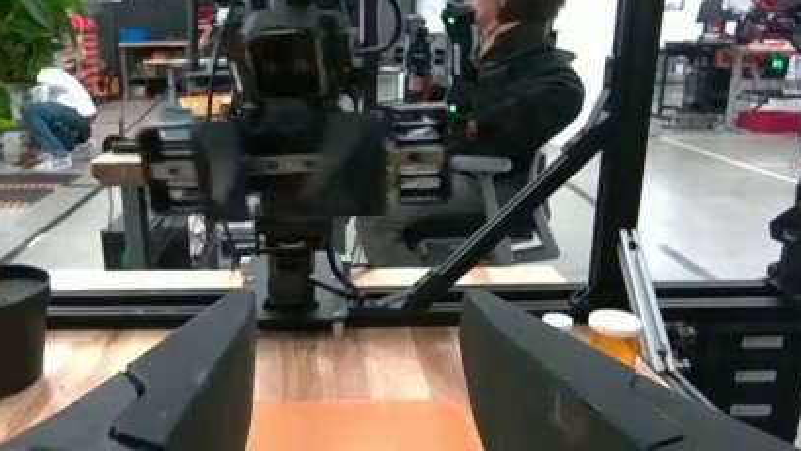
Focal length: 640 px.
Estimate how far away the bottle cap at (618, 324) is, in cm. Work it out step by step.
Actual size ~ 4.7 cm
Endpoints: (588, 324), (641, 324)
Size in the image = 641 - 588 = 53 px
Depth = focal length * actual size / size in the image = 640 * 4.7 / 53 = 56.8 cm
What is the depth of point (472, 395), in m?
0.100
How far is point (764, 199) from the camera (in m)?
4.060
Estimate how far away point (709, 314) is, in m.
0.729
